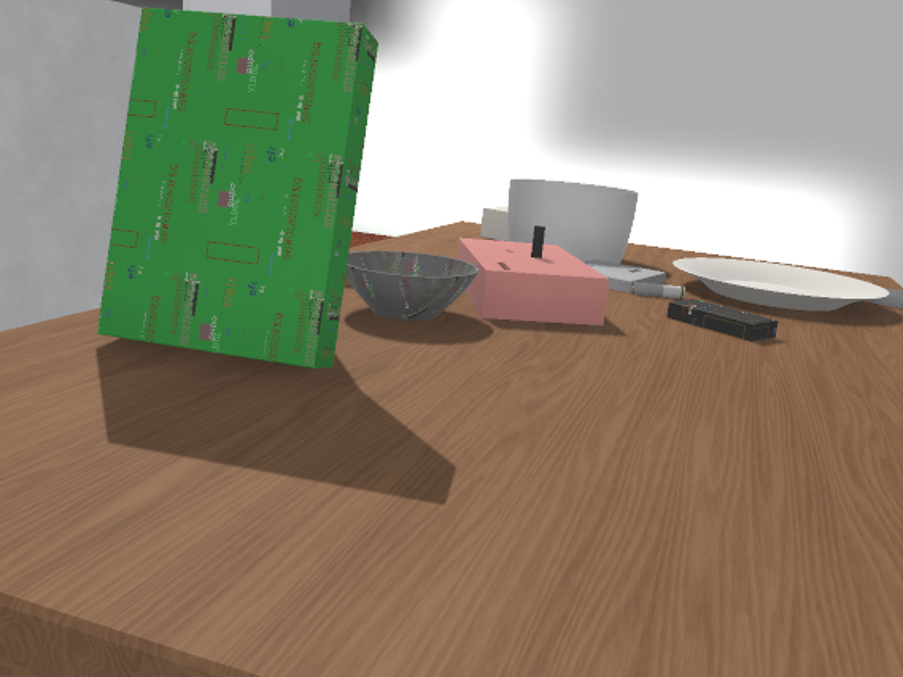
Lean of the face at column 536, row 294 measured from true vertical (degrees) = 0
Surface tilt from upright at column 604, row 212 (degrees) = 2
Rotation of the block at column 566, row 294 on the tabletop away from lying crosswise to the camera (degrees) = 84
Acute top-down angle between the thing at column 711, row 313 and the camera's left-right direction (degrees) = 51
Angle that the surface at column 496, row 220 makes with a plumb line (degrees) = 1
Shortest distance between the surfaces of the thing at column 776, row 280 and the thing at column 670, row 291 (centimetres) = 2
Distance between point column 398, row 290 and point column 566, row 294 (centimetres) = 13
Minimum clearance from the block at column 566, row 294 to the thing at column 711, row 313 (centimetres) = 6
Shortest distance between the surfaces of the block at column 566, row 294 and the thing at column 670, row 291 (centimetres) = 6
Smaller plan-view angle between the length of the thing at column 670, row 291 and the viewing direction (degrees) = 90
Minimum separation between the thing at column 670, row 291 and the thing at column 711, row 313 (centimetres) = 6
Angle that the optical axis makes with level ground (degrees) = 15
